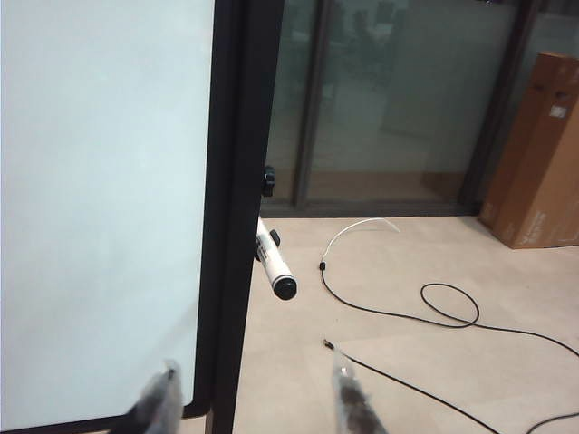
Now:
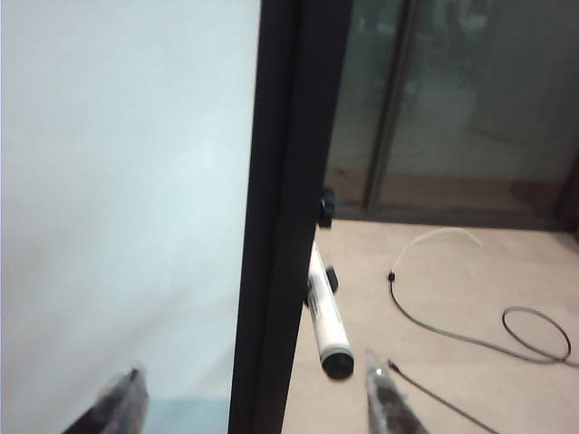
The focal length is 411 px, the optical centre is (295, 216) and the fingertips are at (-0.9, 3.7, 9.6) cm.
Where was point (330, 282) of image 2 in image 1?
[274, 239]
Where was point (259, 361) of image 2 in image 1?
[220, 307]
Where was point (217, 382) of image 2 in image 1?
[183, 335]
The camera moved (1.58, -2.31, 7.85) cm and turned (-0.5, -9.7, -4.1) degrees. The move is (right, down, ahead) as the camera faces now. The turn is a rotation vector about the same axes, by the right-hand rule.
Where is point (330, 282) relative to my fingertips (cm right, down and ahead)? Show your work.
Same point in image 1: (274, 239)
Lens distortion: small
Without the rotation = (274, 239) rotated by (0.5, 9.7, 4.1) degrees = (342, 236)
Parallax in y = 236 - 282 = -46 px
Pixels from centre = 236 - 216 = 20 px
Depth = (focal length * move down - pixels from centre * move ahead) / parallax = (411 * (-2.31) - 20 * 7.85) / (-46) = (-949.41 - 157) / (-46) = -1106.41 / (-46) = 24.1 cm
Right of the camera = (x - centre x) * depth / focal length = (330 - 295) * 24.1 / 411 = 2.1 cm
Down from the camera = (y - centre y) * depth / focal length = (282 - 216) * 24.1 / 411 = 3.9 cm
From the fingertips = (right, down, depth) - fingertips = (2.1, 3.9, 24.1) - (-0.9, 3.7, 9.6) = (3.0, 0.2, 14.5) cm
Would the fingertips close on that exact spot? no
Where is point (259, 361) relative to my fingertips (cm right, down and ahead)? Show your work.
Same point in image 1: (220, 307)
Lens distortion: small
Without the rotation = (220, 307) rotated by (0.5, 9.7, 4.1) degrees = (284, 299)
Parallax in y = 299 - 361 = -62 px
Pixels from centre = 299 - 216 = 83 px
Depth = (focal length * move down - pixels from centre * move ahead) / parallax = (411 * (-2.31) - 83 * 7.85) / (-62) = (-949.41 - 651.55) / (-62) = -1600.96 / (-62) = 25.8 cm
Right of the camera = (x - centre x) * depth / focal length = (259 - 295) * 25.8 / 411 = -2.3 cm
Down from the camera = (y - centre y) * depth / focal length = (361 - 216) * 25.8 / 411 = 9.1 cm
From the fingertips = (right, down, depth) - fingertips = (-2.3, 9.1, 25.8) - (-0.9, 3.7, 9.6) = (-1.4, 5.4, 16.2) cm
Would the fingertips close on that exact spot? no
